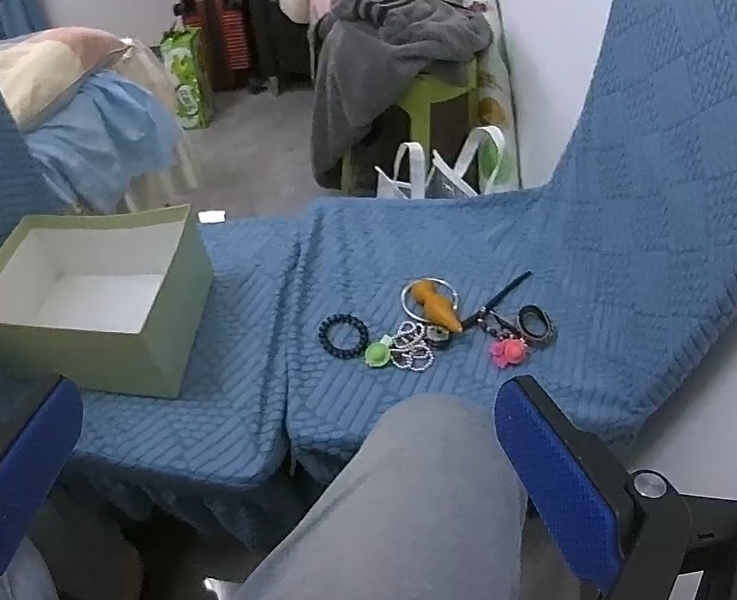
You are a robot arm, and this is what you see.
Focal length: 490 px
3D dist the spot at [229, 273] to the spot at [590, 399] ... 435mm
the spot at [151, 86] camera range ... 930mm
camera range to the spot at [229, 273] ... 576mm
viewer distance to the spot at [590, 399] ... 465mm
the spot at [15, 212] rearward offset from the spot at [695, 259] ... 128mm
